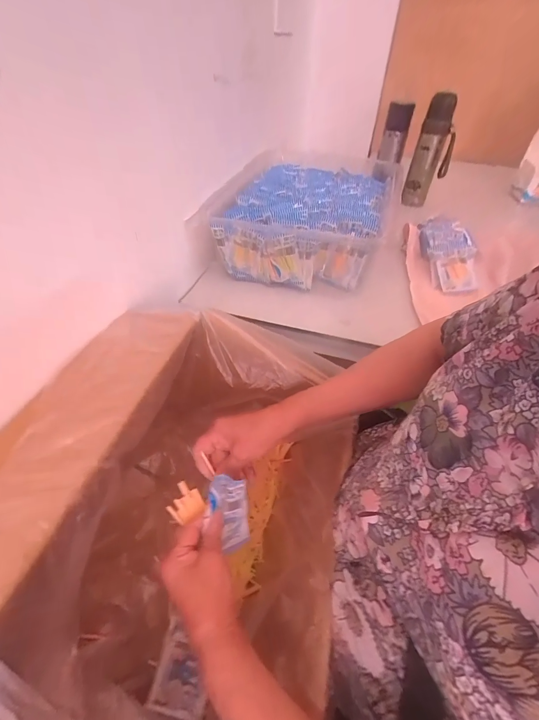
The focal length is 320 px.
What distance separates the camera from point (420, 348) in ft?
1.195

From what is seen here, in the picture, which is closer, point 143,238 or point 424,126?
point 143,238

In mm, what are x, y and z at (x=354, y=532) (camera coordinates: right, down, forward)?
(79, 159, 297)

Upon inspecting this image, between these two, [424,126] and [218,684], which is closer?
[218,684]

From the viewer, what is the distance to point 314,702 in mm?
268

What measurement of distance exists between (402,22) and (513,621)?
152.1 cm

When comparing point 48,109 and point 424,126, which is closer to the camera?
point 48,109

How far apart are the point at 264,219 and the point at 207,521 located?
1.698 feet

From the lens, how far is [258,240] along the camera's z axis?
1.873 ft

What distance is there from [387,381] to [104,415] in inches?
11.93

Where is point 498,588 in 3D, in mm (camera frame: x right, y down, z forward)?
(123, 122, 172)

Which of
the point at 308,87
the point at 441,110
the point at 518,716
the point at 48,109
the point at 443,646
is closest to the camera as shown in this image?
the point at 518,716

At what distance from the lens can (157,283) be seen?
677 mm

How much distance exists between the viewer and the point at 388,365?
14.83 inches

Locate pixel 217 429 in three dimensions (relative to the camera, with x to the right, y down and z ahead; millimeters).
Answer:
(-61, 83, 383)

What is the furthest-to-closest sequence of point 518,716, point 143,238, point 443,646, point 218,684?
point 143,238, point 218,684, point 443,646, point 518,716

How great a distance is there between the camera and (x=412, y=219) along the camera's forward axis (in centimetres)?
99.0

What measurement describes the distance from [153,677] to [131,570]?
12.4cm

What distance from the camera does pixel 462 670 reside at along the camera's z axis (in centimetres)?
17.3

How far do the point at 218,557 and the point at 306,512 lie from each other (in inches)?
5.23

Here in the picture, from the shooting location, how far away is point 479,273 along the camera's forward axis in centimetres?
67.4

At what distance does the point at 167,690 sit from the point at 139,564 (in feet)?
0.469

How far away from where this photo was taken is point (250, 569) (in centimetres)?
47.7
